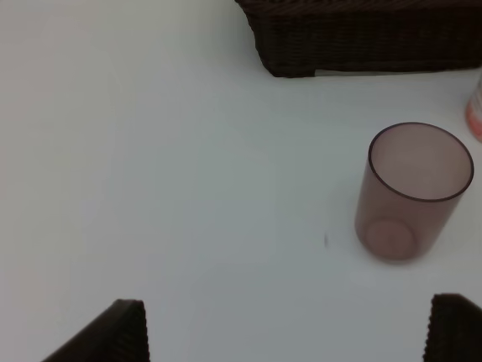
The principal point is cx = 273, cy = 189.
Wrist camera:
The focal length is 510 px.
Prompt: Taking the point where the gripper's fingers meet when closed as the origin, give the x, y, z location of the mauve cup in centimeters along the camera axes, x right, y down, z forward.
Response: 10.4, -4.2, 25.3

